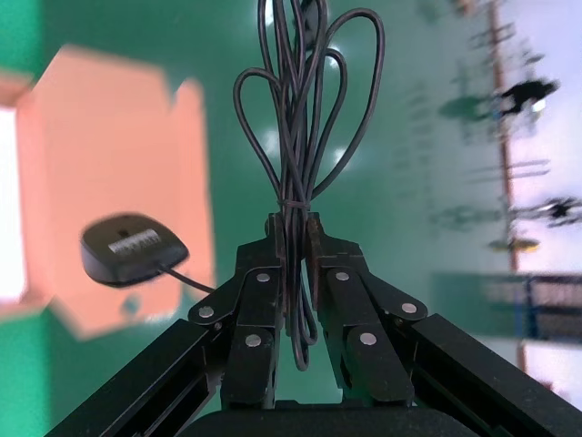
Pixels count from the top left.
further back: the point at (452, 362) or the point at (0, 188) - The point at (0, 188).
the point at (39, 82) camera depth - 477 mm.
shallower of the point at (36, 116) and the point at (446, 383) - The point at (446, 383).
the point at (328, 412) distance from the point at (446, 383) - 37 mm.
